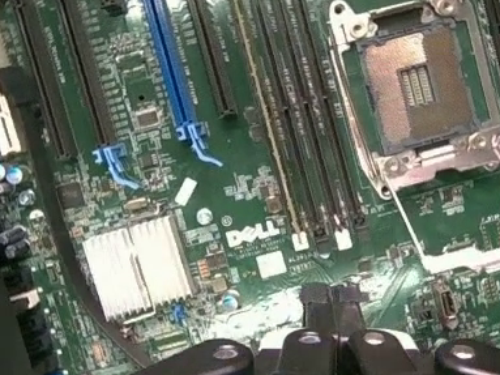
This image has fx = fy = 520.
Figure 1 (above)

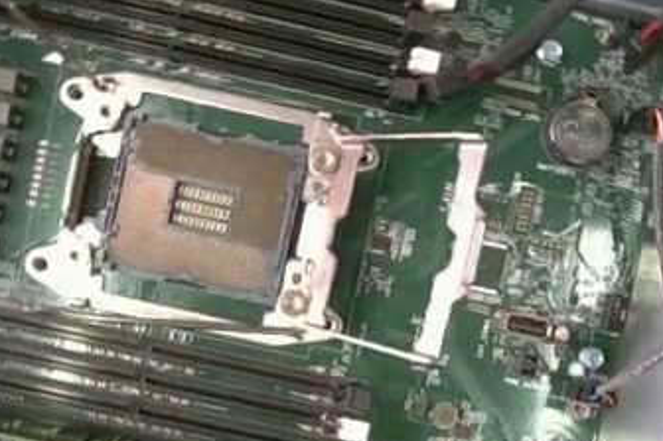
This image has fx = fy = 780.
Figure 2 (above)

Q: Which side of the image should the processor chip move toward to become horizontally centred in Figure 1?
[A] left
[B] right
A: [A]
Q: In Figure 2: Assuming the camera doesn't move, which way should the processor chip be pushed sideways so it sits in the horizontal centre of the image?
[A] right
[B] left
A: [A]
